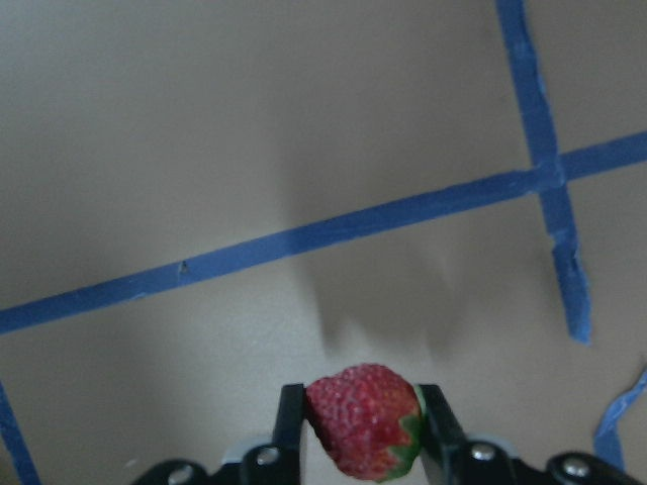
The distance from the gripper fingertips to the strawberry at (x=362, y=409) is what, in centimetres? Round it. I estimate 3 cm.
